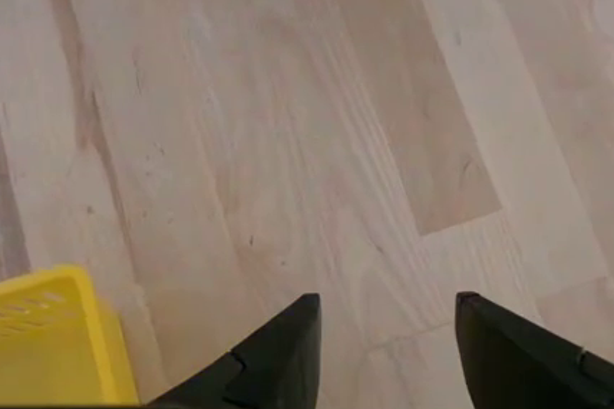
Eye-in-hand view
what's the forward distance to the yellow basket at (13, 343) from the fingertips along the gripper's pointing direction For the fingertips to be even with the yellow basket at (13, 343), the arm must advance 7.9 cm.
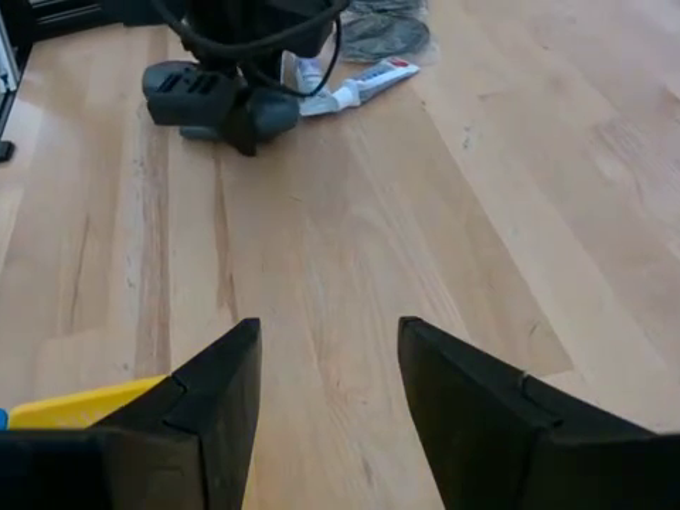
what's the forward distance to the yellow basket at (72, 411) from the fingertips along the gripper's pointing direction For the fingertips to be even with the yellow basket at (72, 411), the arm must advance 9.4 cm.
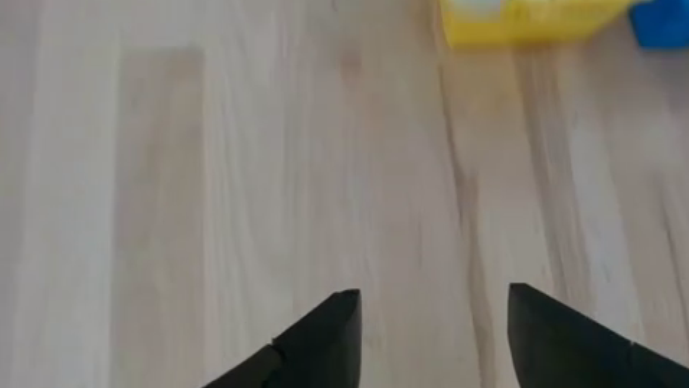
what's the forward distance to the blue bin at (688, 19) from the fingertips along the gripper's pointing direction For the fingertips to be even with the blue bin at (688, 19), the arm must advance 17.3 cm.
